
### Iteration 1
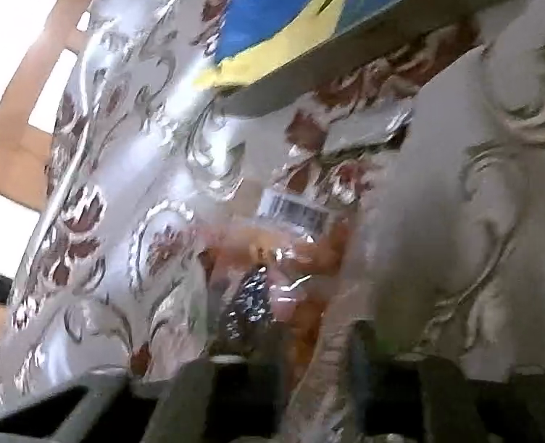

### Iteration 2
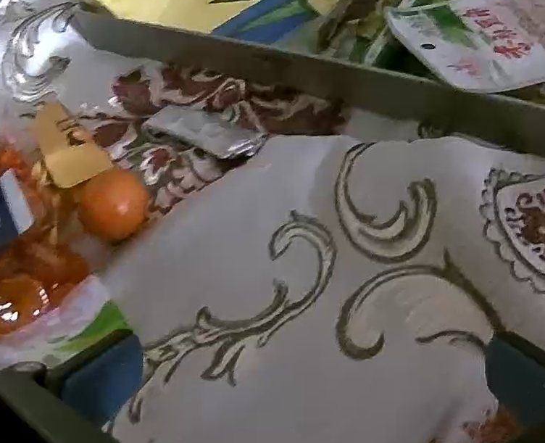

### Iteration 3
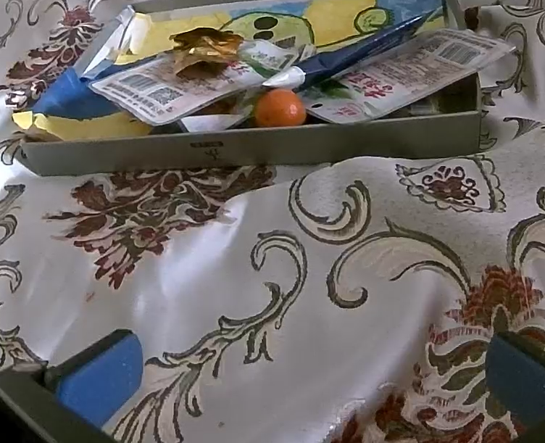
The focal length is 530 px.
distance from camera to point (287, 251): 288 millimetres
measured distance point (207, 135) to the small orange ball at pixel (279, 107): 53 millimetres
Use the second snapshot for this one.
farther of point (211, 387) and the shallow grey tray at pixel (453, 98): the shallow grey tray at pixel (453, 98)
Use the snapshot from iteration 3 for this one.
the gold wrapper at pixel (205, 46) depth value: 431 millimetres
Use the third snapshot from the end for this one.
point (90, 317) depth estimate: 407 millimetres
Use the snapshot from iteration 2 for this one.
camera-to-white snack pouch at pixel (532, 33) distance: 249 millimetres
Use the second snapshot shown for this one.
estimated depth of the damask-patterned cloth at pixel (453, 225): 194 millimetres
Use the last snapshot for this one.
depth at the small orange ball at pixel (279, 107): 347 millimetres
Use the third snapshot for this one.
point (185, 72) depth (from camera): 420 millimetres
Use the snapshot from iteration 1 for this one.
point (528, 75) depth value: 174 millimetres
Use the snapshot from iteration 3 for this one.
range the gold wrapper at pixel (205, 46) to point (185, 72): 31 millimetres
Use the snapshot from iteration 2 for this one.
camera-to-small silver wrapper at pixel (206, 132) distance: 268 millimetres
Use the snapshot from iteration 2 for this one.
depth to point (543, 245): 192 millimetres
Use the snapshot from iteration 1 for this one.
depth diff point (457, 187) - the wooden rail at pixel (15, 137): -508 millimetres
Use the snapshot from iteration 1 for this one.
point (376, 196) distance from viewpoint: 244 millimetres
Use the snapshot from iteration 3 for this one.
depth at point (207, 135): 360 millimetres
